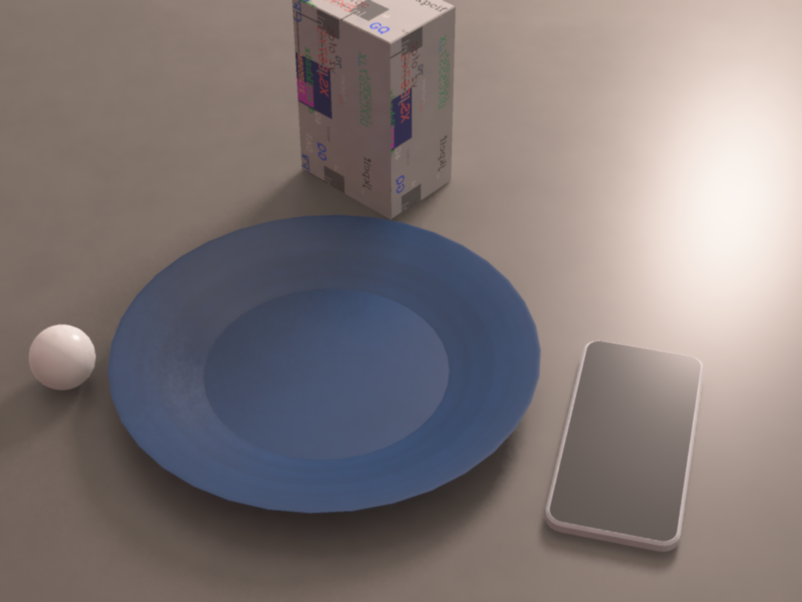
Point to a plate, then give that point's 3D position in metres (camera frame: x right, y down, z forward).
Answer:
(324, 364), at (-0.048, 0.039, 0.905)

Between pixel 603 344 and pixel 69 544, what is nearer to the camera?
pixel 69 544

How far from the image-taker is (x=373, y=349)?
3.002ft

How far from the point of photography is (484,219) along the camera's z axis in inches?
40.21

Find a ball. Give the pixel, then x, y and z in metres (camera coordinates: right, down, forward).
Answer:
[62, 357], at (-0.203, 0.034, 0.867)

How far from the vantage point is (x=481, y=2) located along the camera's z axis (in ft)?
4.10

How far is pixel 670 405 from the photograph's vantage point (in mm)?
871

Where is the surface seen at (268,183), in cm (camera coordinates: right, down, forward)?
(-9.7, -8.6, 105.4)

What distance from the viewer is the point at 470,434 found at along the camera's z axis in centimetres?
84.4

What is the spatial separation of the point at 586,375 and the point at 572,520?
0.12 metres

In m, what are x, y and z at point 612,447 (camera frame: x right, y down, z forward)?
(0.123, 0.086, 0.845)

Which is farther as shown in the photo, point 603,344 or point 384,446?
point 603,344

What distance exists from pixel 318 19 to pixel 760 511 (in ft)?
1.40

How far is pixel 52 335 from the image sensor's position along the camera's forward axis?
0.87m

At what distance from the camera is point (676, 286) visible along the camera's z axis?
3.170 ft

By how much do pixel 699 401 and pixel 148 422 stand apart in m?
0.33

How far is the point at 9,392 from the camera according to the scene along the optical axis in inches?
35.12

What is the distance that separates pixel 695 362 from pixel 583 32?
409 millimetres

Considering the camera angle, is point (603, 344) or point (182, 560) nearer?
point (182, 560)
